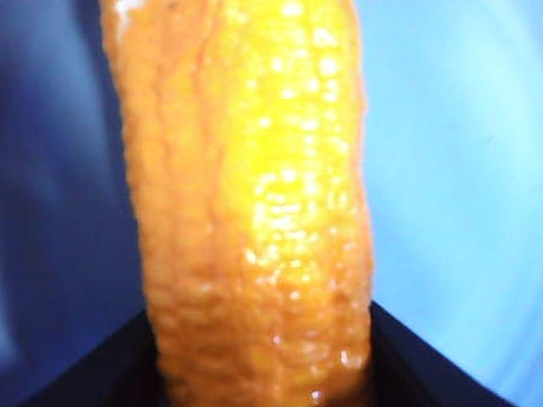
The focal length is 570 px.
**How far does the spot at (137, 219) sit from the cob at (244, 181), in inches?**
0.9 inches

**Give the depth of the spot at (137, 219) relative to the camera. Answer in inches.**
4.0 inches

**By how much does the camera's distance to the spot at (465, 191) exceed its distance to the spot at (55, 160), in inches?**
1.3 inches

**depth of the cob at (244, 181)
Answer in inches.**
3.7 inches

**Depth to the spot at (353, 229), please. Answer in inches.**
4.1 inches

**Along the viewing direction, how far away is the spot at (231, 376), in inches?**
3.9 inches

**From this vantage point, how far off is the spot at (213, 268), in inches?**
3.8 inches

